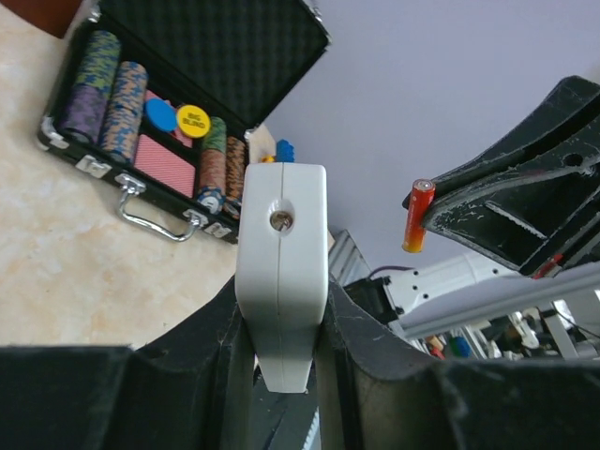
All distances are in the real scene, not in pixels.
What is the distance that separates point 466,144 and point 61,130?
0.701 m

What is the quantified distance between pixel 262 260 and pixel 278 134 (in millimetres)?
856

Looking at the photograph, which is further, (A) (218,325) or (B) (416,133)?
(B) (416,133)

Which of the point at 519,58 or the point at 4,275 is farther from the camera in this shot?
the point at 519,58

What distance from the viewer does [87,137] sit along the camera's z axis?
1.355 ft

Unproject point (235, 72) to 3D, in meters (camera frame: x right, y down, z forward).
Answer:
(-0.102, -0.240, 0.634)

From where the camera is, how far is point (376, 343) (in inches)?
3.60

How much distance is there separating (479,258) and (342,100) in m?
0.433

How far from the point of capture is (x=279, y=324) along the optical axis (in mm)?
101

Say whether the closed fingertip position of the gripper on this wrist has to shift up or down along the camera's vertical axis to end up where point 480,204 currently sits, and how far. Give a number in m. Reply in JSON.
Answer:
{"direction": "up", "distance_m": 0.030}

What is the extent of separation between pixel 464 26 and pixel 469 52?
0.046m

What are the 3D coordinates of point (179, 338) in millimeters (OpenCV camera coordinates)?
(-26, 25, 86)

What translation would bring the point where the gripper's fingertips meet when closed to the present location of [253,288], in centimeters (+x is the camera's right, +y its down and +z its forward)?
(-0.4, -0.5, -5.9)

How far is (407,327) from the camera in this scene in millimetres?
885

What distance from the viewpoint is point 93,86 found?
1.446 ft

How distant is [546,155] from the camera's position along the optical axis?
0.679ft

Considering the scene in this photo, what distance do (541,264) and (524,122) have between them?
0.260 ft

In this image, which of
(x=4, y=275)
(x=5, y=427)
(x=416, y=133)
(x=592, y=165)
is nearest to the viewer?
(x=5, y=427)

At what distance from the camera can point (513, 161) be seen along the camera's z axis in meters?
0.216

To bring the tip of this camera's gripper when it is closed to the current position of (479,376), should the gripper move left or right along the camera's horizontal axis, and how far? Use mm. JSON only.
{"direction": "right", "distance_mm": 25}

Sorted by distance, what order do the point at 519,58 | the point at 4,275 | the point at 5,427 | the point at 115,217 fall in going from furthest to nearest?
the point at 519,58, the point at 115,217, the point at 4,275, the point at 5,427

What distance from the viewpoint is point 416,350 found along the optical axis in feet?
0.295

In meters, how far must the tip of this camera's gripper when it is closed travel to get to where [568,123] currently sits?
0.179

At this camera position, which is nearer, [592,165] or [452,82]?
[592,165]

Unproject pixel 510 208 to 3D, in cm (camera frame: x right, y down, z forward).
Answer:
(11.2, -0.9, 21.9)

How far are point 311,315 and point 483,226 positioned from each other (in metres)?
0.158

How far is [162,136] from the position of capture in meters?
0.543
